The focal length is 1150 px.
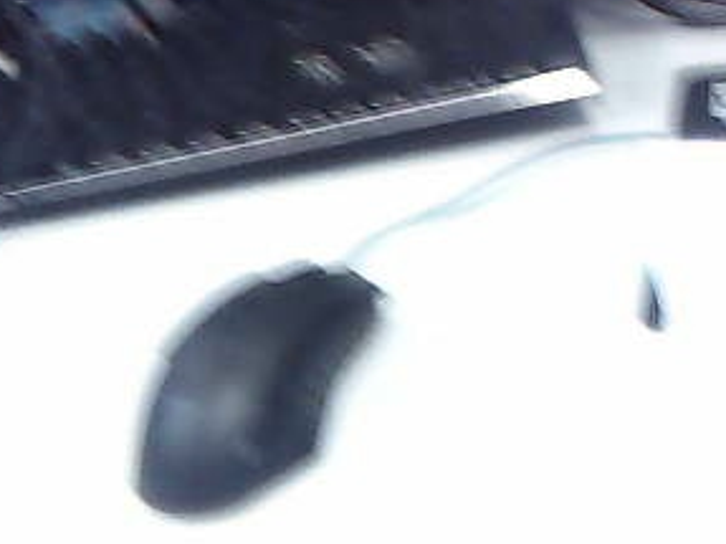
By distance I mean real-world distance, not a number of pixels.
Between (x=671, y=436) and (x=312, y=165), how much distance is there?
0.803ft

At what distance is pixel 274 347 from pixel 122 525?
0.07 meters

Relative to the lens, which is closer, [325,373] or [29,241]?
[325,373]

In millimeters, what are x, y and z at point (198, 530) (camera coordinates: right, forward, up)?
(-51, 367, -80)

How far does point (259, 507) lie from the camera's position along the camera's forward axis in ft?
1.21

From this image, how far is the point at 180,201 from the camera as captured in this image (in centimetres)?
54.5

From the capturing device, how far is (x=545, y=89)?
0.51m

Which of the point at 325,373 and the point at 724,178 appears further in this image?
the point at 724,178

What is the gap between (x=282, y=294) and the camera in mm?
405

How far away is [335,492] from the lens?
1.211ft

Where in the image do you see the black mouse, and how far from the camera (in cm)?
(256, 380), 37.4 cm

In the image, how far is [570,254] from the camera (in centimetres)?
45.2

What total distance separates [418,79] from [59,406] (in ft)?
0.71

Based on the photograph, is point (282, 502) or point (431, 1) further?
point (431, 1)

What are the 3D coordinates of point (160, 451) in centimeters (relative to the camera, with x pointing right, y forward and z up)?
(-6.4, 37.1, -5.7)

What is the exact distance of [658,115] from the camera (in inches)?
20.76

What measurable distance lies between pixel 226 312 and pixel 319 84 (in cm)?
17.3

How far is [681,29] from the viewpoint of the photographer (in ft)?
1.95
